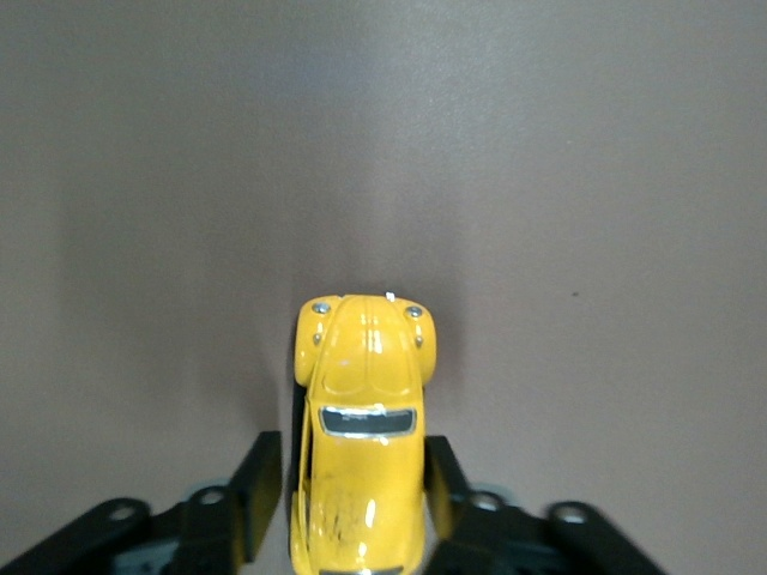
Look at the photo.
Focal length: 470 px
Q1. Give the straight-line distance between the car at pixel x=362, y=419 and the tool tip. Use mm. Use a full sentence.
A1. From the end effector fingertips to the car at pixel x=362, y=419 it is 40 millimetres.

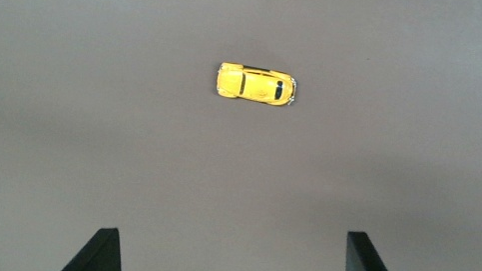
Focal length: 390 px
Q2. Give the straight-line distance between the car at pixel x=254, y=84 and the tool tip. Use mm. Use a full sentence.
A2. From the end effector fingertips to the car at pixel x=254, y=84 it is 361 millimetres.

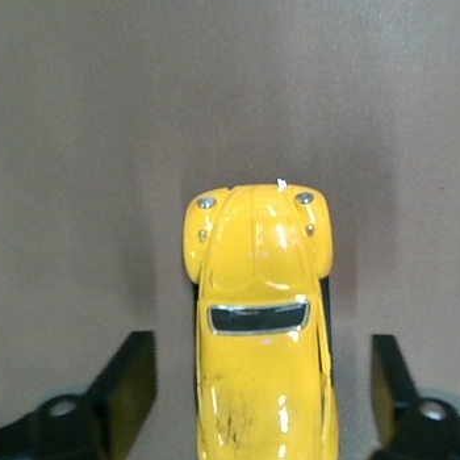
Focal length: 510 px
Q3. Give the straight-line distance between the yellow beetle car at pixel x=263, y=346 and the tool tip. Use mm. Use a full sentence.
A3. From the end effector fingertips to the yellow beetle car at pixel x=263, y=346 it is 25 millimetres.

